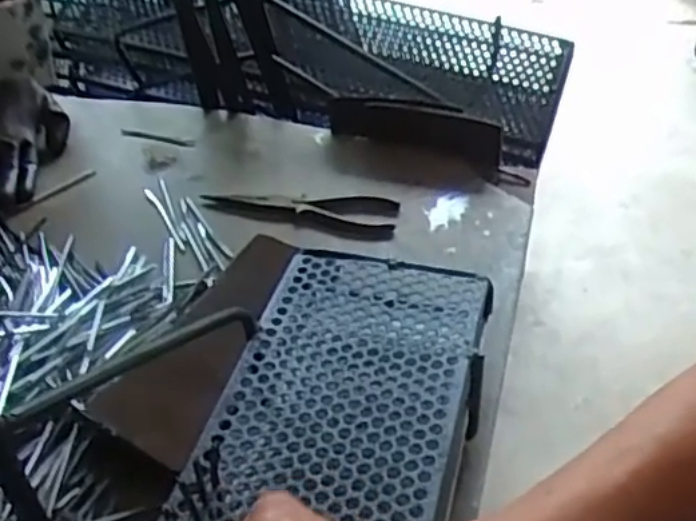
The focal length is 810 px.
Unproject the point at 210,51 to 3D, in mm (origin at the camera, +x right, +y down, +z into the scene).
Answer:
(-151, -230, 910)

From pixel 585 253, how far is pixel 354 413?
116.5 cm

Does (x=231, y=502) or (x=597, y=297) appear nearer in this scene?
(x=231, y=502)

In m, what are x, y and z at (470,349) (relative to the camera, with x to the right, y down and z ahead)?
(0.082, 0.059, 0.532)

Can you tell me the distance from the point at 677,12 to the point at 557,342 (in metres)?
1.651

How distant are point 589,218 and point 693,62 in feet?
3.055

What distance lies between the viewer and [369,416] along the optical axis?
0.489 m

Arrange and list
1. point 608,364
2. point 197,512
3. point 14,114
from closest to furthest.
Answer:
point 197,512, point 14,114, point 608,364

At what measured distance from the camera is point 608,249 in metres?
1.577

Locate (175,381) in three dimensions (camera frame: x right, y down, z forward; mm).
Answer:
(-129, 91, 606)

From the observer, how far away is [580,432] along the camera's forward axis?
119.6 centimetres

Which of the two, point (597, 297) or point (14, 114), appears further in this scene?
point (597, 297)

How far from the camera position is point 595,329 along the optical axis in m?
1.419

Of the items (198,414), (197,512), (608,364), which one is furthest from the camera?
(608,364)

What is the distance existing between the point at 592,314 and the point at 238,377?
1061 mm

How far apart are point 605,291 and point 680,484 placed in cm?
122.5

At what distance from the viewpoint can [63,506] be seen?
0.515m

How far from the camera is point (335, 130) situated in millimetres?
902

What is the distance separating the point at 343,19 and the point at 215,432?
646 millimetres

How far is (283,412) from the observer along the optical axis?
49.1 centimetres

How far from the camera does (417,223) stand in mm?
772

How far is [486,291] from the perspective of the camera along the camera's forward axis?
573mm

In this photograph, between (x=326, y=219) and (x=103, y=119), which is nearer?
(x=326, y=219)
